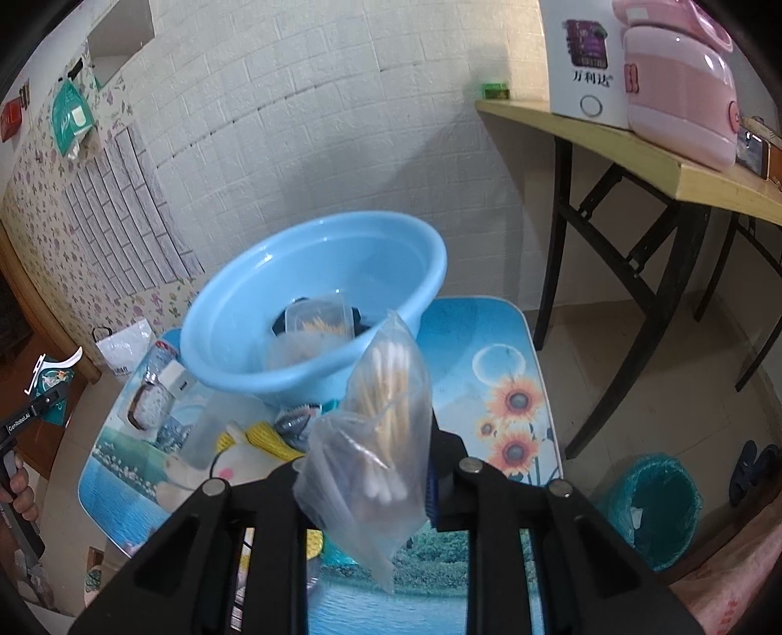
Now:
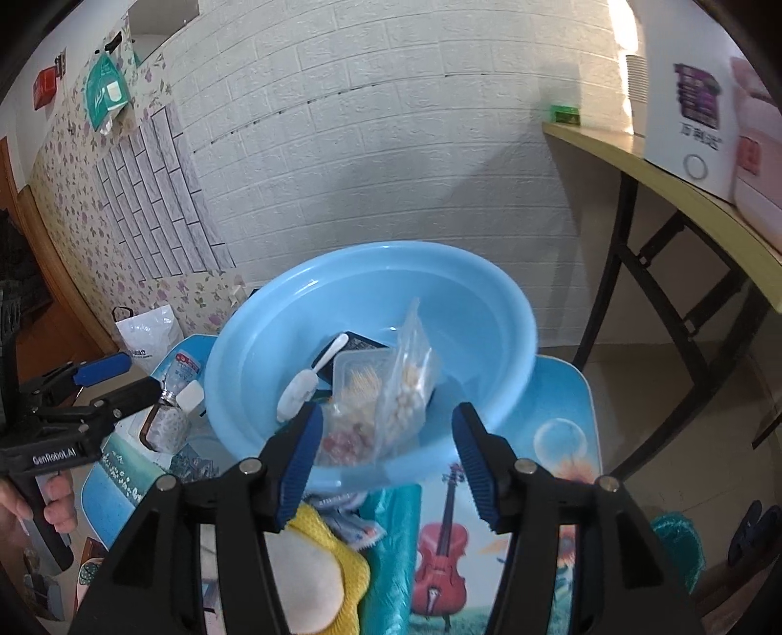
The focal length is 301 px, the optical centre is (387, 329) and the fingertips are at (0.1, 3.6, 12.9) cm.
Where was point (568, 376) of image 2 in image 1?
[503, 310]
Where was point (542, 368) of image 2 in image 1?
[478, 306]
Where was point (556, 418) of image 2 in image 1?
[494, 344]
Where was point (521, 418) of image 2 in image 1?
[459, 347]
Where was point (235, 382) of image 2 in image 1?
[205, 339]
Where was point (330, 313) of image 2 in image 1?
[284, 285]
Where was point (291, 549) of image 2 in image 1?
[248, 458]
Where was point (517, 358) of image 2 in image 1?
[428, 276]
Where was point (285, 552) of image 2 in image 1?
[243, 461]
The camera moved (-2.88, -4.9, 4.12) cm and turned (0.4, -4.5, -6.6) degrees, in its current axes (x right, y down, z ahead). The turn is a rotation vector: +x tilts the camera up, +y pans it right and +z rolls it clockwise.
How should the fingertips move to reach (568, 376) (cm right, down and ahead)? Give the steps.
Same point in image 1: (503, 310)
Lens distortion: too large to triangulate
Depth by eye ≈ 25.5 cm
Right of the camera ≈ 17.8 cm
Down from the camera ≈ 4.6 cm
From the fingertips = (right, down, depth) - fingertips = (17.8, 4.6, 25.5) - (0.1, 3.6, 12.9) = (17.7, 1.0, 12.6) cm
Between the fingers? no
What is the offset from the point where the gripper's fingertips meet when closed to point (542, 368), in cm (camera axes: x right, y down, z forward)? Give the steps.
Same point in image 1: (478, 306)
Lens distortion: too large to triangulate
Depth by eye ≈ 26.9 cm
Right of the camera ≈ 15.4 cm
Down from the camera ≈ 3.9 cm
From the fingertips = (right, down, depth) - fingertips = (15.4, 3.9, 26.9) - (0.1, 3.6, 12.9) = (15.3, 0.3, 14.0) cm
Between the fingers? no
